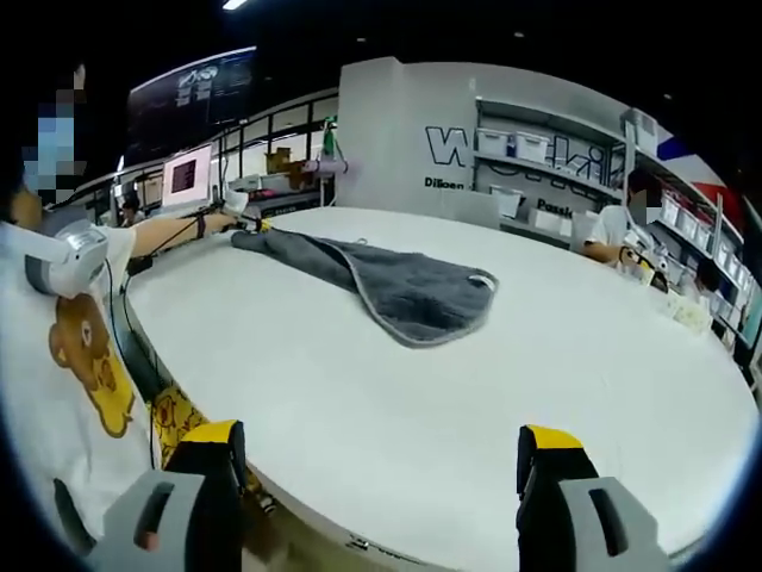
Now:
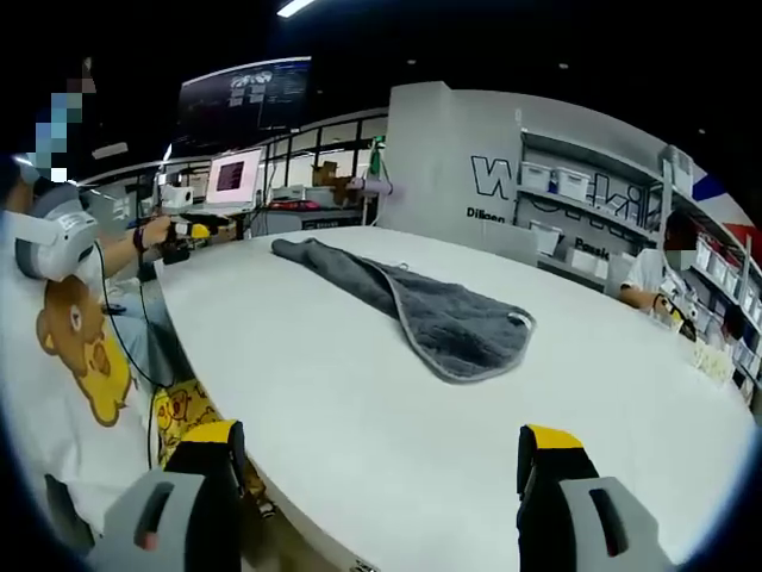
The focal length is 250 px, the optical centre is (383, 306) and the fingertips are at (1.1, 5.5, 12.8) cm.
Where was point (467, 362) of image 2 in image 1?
[429, 327]
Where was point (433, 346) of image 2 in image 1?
[394, 314]
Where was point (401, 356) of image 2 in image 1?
[366, 329]
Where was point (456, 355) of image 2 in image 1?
[417, 321]
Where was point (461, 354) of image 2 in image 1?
[423, 320]
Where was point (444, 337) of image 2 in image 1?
[404, 305]
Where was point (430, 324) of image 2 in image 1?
[389, 294]
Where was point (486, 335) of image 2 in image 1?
[447, 299]
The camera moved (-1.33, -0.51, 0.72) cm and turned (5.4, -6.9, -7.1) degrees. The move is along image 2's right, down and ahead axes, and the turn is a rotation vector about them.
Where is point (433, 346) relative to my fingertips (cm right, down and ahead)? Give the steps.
In image 1: (394, 314)
Lens distortion: too large to triangulate
Depth by eye: about 31.0 cm
Right of the camera: about 6.5 cm
Down from the camera: about 5.0 cm
Offset = (right, down, depth) - fingertips = (6.5, 5.0, 31.0) - (1.1, 5.5, 12.8) = (5.4, -0.5, 18.2) cm
Between the fingers? no
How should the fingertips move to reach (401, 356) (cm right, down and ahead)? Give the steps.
In image 1: (366, 329)
Lens distortion: too large to triangulate
Depth by eye: about 30.6 cm
Right of the camera = (x - centre x) * depth / focal length = (401 - 383) * 30.6 / 250 = 2.2 cm
Down from the camera = (y - centre y) * depth / focal length = (356 - 306) * 30.6 / 250 = 6.1 cm
Offset = (right, down, depth) - fingertips = (2.2, 6.1, 30.6) - (1.1, 5.5, 12.8) = (1.1, 0.6, 17.8) cm
Between the fingers? no
